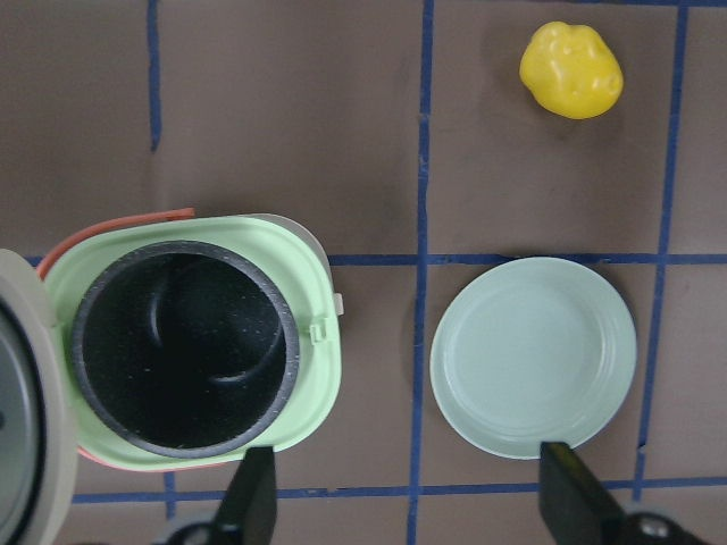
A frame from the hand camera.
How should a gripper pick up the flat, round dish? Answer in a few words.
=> Pinch it gently by the rim.
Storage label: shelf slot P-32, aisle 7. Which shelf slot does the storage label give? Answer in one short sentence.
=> The label gives shelf slot P-32.
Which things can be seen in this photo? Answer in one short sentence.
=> There is an open rice cooker, a round white plate, a lumpy yellow object and two dark gripper fingers on a tiled surface.
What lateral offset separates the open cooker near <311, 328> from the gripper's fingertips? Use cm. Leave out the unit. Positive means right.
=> -4.6
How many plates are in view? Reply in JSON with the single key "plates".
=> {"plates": 1}
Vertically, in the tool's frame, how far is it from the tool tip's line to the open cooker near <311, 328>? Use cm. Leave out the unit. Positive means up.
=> 0.9
